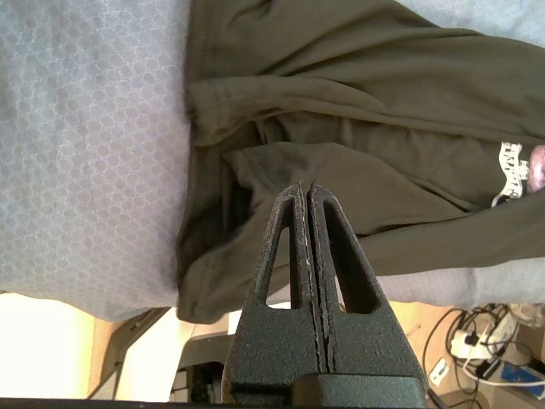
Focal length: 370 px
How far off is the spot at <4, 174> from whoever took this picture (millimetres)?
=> 219 mm.
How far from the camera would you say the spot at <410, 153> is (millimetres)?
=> 289 mm.
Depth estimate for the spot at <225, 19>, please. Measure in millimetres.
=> 224 mm.
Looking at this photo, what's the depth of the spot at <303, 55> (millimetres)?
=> 242 mm.
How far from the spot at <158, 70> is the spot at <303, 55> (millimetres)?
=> 93 mm.
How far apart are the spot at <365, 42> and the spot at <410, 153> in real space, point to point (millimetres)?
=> 91 mm.
